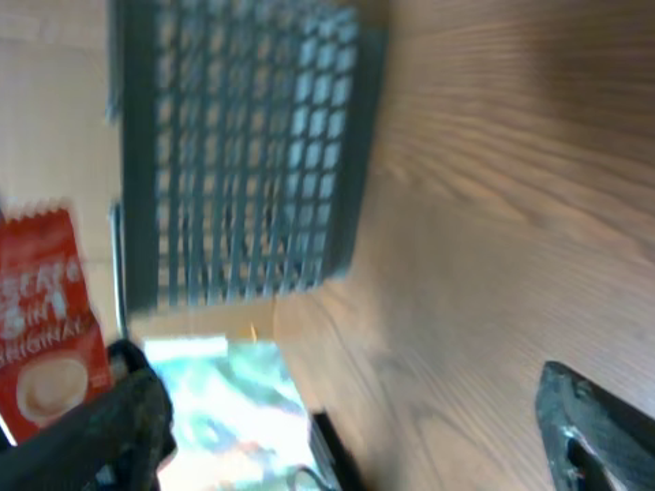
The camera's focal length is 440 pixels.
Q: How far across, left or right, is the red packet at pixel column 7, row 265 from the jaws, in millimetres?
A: 86 millimetres left, more or less.
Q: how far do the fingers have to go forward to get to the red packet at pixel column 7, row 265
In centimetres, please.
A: Around 2.8 centimetres forward.
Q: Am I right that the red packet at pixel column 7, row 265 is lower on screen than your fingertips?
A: No.
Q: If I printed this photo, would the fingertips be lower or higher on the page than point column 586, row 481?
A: In the photo, the fingertips appear higher than point column 586, row 481.
